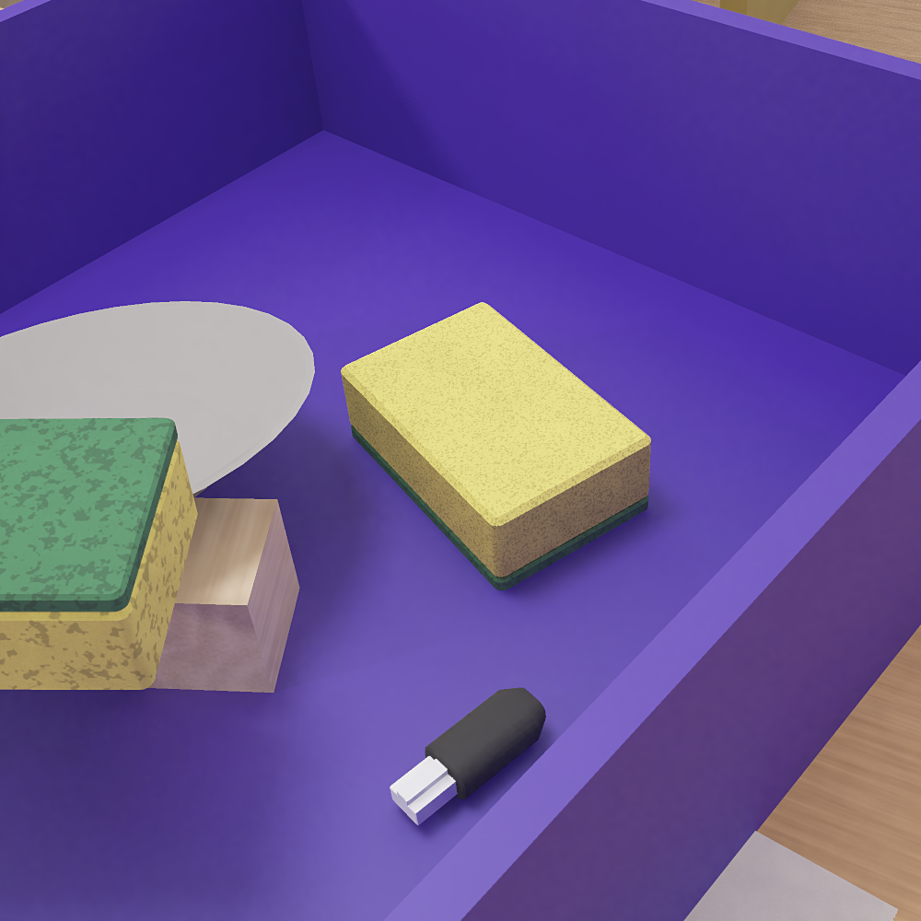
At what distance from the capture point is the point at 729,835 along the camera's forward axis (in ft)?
1.066

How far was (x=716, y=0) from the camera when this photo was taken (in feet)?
8.082

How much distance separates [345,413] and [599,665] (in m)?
0.154

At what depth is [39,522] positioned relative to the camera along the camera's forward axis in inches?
11.47

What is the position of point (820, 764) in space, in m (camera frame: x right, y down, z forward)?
(0.105, 0.089, 0.360)

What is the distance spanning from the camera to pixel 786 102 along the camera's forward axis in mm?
443

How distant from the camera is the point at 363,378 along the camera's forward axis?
0.444 m

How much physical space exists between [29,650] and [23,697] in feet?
0.392

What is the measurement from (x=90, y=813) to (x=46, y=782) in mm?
20

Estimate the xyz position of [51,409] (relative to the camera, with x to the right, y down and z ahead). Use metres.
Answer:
(-0.149, -0.019, 0.449)

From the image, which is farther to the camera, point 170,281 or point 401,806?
point 170,281

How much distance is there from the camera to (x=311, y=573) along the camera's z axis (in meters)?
0.424

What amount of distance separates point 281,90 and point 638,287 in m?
0.216

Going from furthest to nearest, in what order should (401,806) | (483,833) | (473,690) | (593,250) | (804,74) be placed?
(593,250) > (804,74) > (473,690) > (401,806) > (483,833)

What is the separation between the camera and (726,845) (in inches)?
12.84

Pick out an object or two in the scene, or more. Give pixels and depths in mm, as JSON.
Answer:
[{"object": "block", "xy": [231, 600], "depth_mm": 361}]

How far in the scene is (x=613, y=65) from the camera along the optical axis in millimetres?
488

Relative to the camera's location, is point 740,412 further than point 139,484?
Yes
